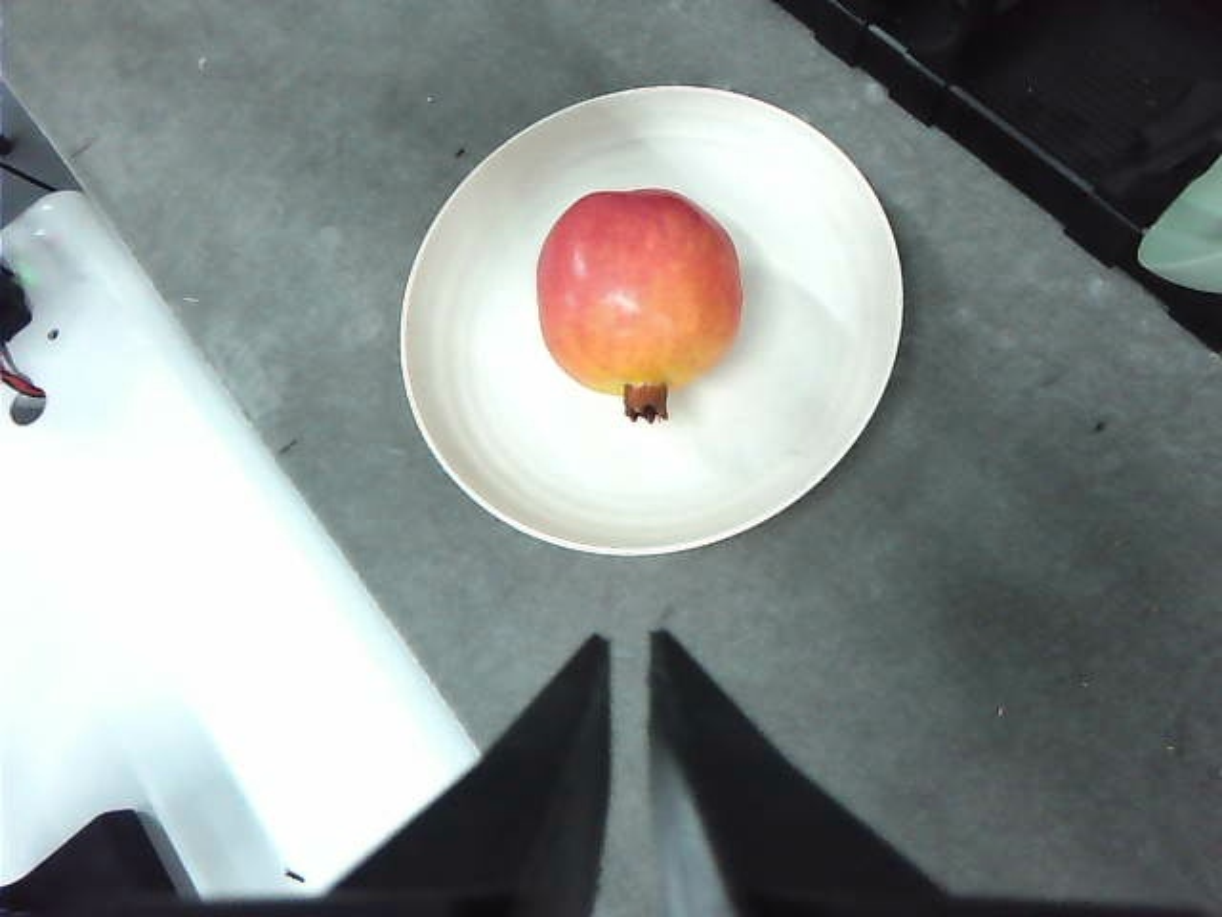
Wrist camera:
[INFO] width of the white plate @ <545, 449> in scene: 0.200 m
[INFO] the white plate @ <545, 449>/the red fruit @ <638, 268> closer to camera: The red fruit
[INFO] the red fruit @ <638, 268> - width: 0.075 m
